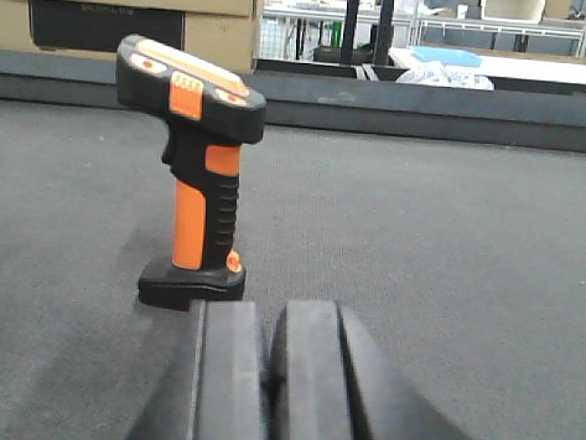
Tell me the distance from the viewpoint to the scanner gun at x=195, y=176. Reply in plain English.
Close to 0.418 m.

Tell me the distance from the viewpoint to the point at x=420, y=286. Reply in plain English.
Close to 0.508 m.

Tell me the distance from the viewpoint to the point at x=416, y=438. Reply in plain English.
Close to 0.078 m.

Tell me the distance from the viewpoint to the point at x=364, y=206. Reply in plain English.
Close to 0.669 m.

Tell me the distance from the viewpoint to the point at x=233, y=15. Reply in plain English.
Close to 0.950 m.

